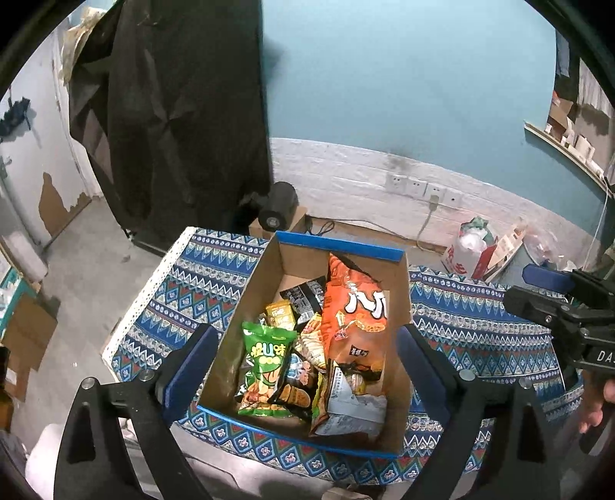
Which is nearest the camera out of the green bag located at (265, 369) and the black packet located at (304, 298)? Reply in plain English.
Weighing the green bag located at (265, 369) against the black packet located at (304, 298) for camera distance, the nearer is the green bag.
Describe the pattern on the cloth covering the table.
It has rows of geometric shapes such as diamonds and triangles in blue, white and red.
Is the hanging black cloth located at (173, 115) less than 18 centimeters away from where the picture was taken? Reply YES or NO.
NO
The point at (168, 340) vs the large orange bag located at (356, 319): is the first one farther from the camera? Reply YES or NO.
YES
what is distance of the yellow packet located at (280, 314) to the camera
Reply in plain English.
Looking through the camera, the yellow packet located at (280, 314) is about 38.4 centimeters away.
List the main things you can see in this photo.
There is a cardboard box of snack bags, a patterned tablecloth, black robot arms, a hanging black cloth and wall sockets.
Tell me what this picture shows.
Black robot arms reach in around an open cardboard box filled with colourful snack packets on a table with a patterned cloth, in a room with a blue and white wall.
